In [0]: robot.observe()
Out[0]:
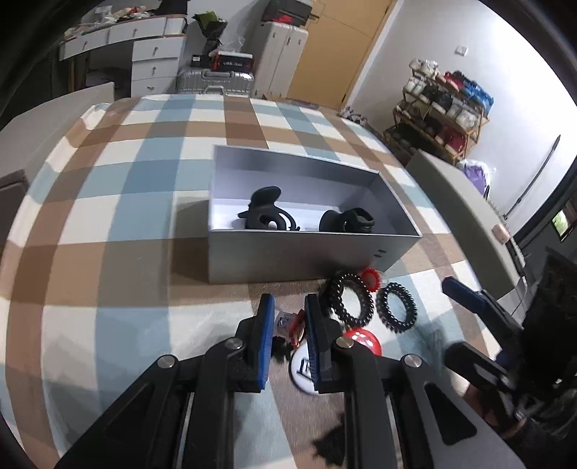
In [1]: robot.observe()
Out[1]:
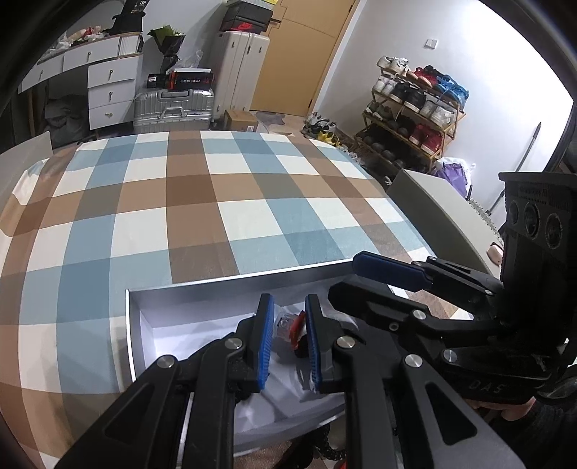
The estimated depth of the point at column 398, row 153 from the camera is 132.8 cm.
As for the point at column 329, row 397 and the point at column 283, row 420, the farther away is the point at column 329, row 397.
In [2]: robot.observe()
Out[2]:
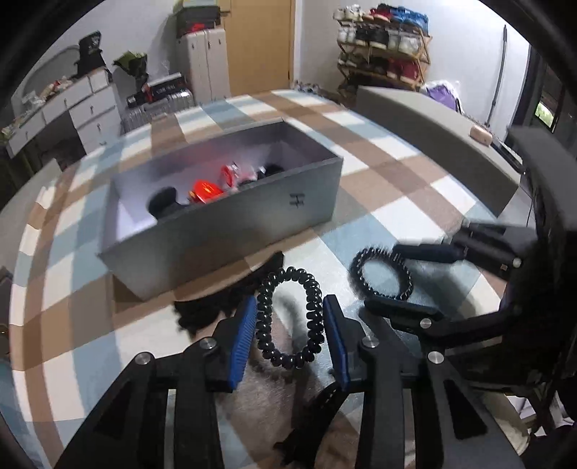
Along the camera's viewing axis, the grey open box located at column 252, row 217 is 14.8 cm out.
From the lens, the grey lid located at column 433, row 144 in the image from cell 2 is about 34.0 cm away.
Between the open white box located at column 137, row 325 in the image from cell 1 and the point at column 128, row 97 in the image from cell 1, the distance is 153.0 cm.
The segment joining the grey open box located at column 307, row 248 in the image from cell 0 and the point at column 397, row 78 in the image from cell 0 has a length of 229.6 cm.
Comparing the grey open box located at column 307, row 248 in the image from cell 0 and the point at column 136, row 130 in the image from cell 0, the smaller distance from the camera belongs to the grey open box located at column 307, row 248 in the image from cell 0.
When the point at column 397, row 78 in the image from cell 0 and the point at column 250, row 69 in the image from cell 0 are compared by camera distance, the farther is the point at column 397, row 78 in the image from cell 0.
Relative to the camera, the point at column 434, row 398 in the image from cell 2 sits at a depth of 4.7 cm.
